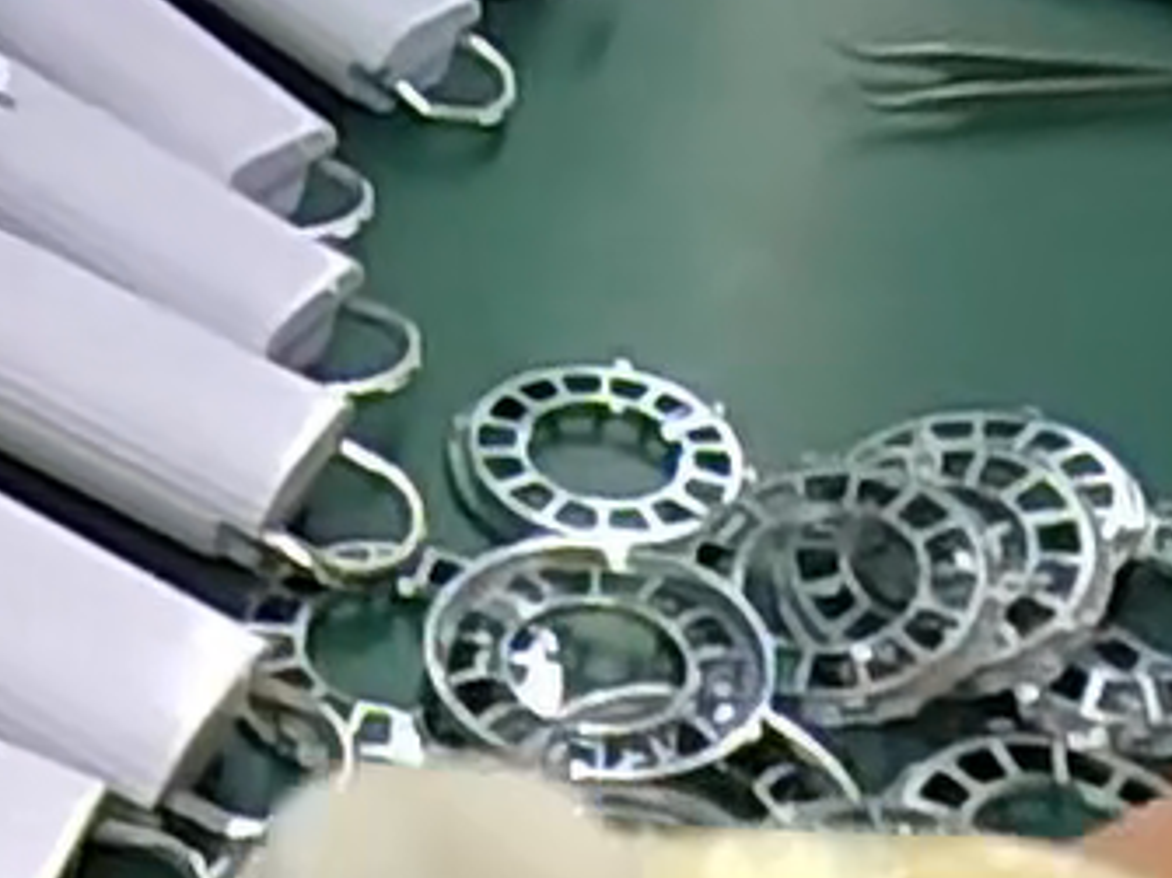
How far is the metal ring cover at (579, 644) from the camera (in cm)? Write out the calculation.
Endpoints: (422, 658), (778, 658)
Real size ≈ 6.2 cm
Apparent size = 778 - 422 = 356 px
Focal length ≈ 2390 px
Depth = focal length · real size / apparent size = 2390 · 6.2 / 356 = 41.6 cm
